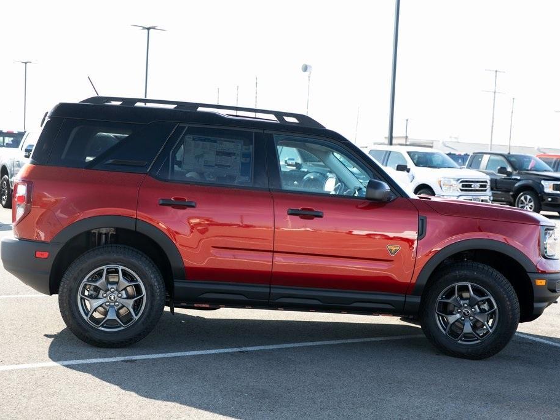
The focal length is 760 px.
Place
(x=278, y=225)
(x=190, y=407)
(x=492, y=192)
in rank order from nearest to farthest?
(x=190, y=407)
(x=278, y=225)
(x=492, y=192)

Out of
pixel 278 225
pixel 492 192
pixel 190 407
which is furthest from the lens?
pixel 492 192

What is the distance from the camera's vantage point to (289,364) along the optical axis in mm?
5800

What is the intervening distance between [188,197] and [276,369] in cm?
150

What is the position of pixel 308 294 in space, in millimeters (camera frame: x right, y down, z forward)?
(229, 667, 6040)

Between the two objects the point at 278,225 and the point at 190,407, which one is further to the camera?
the point at 278,225

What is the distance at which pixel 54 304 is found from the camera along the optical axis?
7.70m

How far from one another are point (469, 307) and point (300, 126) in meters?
2.03

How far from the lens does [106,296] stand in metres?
6.03

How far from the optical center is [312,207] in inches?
237

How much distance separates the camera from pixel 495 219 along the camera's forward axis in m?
6.20

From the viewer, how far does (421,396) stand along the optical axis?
200 inches

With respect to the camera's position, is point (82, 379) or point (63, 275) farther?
point (63, 275)

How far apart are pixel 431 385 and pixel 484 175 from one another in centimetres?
1511

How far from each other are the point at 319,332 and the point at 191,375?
1869 mm

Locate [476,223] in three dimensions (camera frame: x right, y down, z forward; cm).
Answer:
(160, 11, 618)

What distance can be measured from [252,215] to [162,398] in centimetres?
170

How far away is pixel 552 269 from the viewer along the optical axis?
628cm

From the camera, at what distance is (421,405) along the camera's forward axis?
4.86 meters

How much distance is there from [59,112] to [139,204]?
104 cm

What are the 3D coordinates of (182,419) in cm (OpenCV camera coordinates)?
(-57, 122, 447)

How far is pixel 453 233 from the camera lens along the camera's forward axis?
6.13 metres

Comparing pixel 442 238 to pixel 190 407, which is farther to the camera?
pixel 442 238
